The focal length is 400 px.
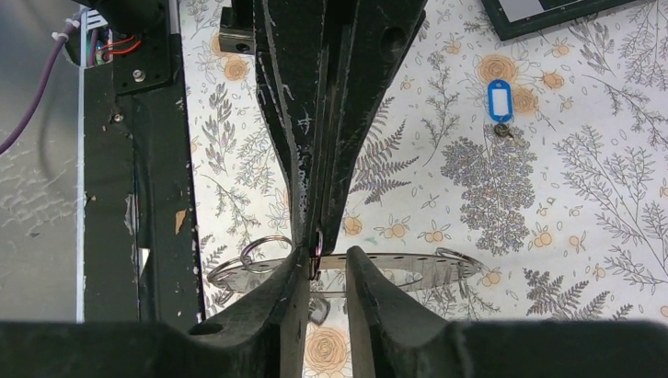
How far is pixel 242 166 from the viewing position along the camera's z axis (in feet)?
1.372

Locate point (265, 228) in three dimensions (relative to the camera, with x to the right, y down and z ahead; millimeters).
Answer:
(-68, 40, 394)

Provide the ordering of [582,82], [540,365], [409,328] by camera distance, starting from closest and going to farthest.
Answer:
[540,365]
[409,328]
[582,82]

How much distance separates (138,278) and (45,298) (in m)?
0.103

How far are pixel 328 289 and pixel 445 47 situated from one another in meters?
0.284

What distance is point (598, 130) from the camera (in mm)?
386

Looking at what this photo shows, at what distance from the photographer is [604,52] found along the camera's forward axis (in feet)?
1.347

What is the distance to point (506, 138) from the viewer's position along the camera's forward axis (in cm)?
39.4

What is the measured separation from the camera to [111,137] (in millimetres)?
445

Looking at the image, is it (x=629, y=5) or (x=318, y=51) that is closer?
(x=318, y=51)

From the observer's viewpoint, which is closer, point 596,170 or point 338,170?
point 338,170

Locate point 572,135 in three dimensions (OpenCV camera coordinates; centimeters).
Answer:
(23.1, -5.1, 38.7)

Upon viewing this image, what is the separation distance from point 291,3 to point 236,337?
0.293ft

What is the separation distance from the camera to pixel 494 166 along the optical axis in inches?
15.23

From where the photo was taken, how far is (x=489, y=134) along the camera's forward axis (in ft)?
1.304

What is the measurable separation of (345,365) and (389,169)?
189 mm

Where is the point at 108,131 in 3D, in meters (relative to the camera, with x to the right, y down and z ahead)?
(-0.256, -0.064, 0.448)

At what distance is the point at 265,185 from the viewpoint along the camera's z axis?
1.340ft

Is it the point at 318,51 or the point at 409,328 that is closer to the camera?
the point at 409,328

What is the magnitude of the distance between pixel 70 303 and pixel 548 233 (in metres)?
0.468

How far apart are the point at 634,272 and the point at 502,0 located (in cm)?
29.3

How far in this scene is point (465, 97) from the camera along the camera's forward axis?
16.28 inches

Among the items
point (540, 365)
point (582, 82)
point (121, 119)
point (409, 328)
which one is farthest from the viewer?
point (121, 119)
